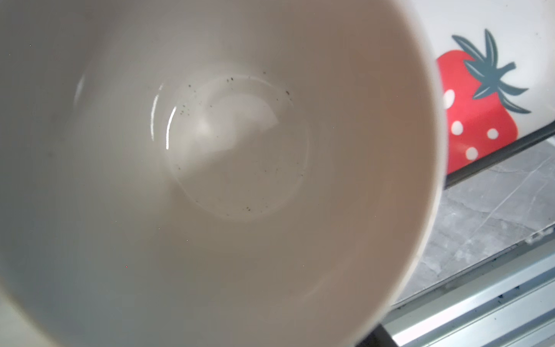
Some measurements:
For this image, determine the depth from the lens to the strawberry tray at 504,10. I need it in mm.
Close to 136 mm.
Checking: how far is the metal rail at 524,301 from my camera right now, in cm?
The camera is 17.4 cm from the metal rail at 524,301.
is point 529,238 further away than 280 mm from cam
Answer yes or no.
No
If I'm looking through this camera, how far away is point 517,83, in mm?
It's roughly 143 mm from the lens.
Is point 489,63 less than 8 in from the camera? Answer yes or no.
Yes
